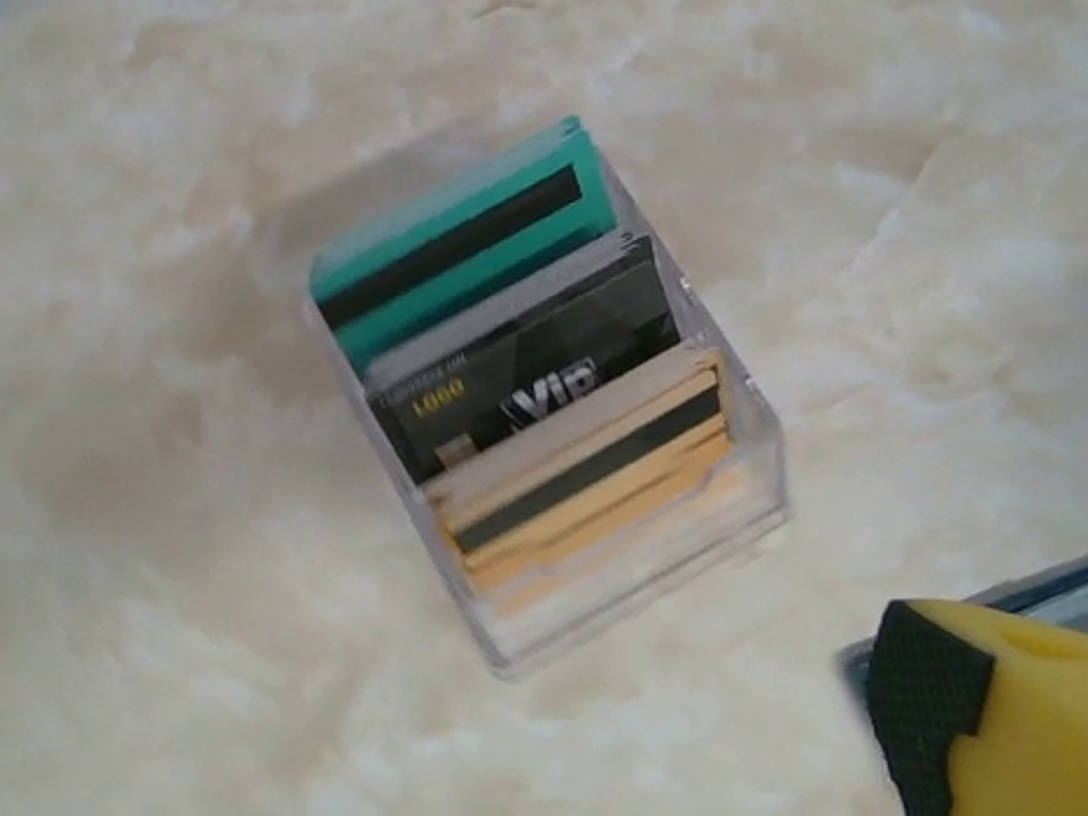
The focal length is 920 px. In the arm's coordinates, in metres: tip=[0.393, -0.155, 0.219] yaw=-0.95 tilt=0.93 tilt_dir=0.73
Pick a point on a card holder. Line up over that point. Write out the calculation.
Card holder: pixel (553, 530)
Spot straight below the gripper: (514, 724)
Error right in the picture ~ 0.015 m
Error up in the picture ~ 0.050 m
Picture right, in the arm's axes = (cos(yaw), sin(yaw)) = (cos(-0.95), sin(-0.95)) = (0.582, -0.813)
Picture up, in the arm's axes = (-sin(yaw), cos(yaw)) = (0.813, 0.582)
Move = error right * picture right + error up * picture up = 0.015 * (0.582, -0.813) + 0.050 * (0.813, 0.582) = (0.049, 0.017) m
New position = tip + move = (0.393, -0.155) + (0.049, 0.017) = (0.442, -0.138) m
Distance to move = sqrt(0.049**2 + 0.017**2) = 0.052 m
Lined up before moving (within 0.02 m)? 0.052 >= 0.02, so no
